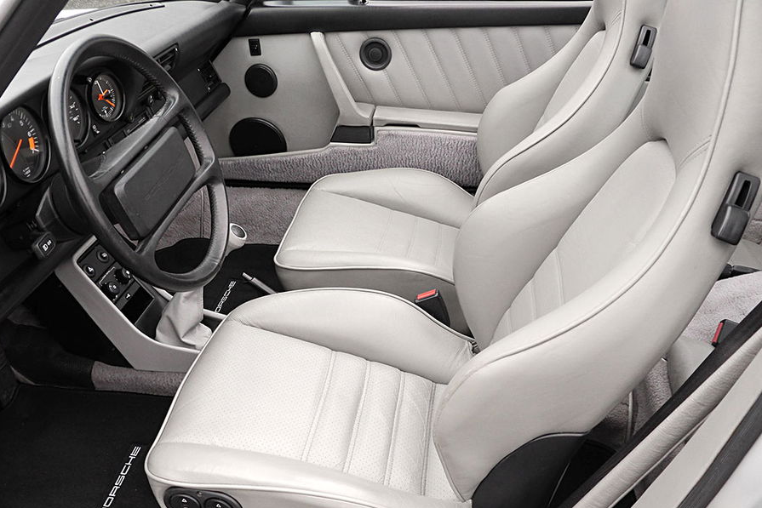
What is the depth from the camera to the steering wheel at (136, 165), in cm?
108.1
